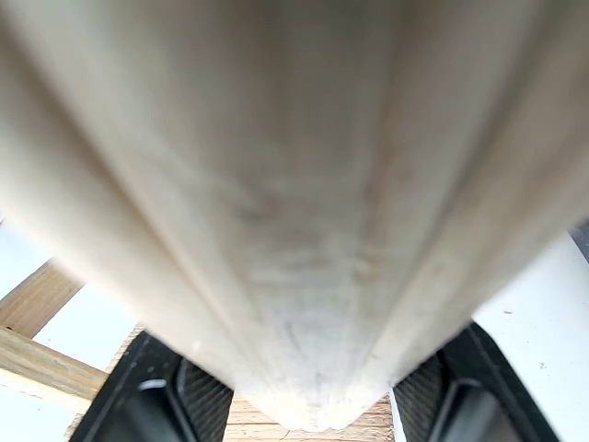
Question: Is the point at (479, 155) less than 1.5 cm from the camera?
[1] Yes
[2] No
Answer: 2

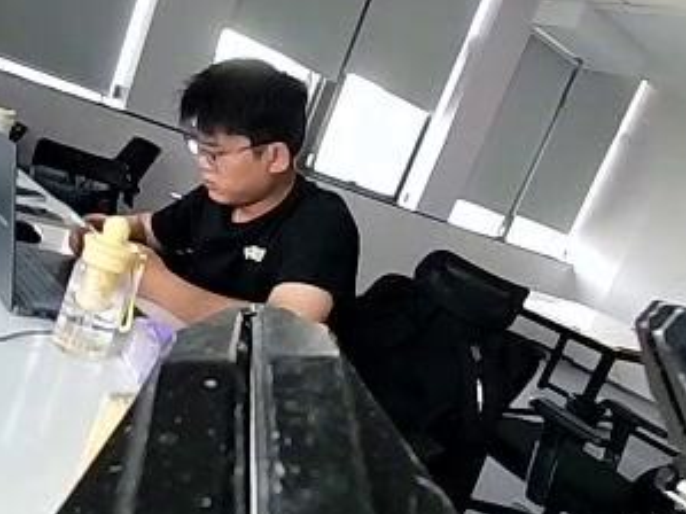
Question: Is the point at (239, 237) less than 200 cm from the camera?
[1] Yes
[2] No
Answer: 1

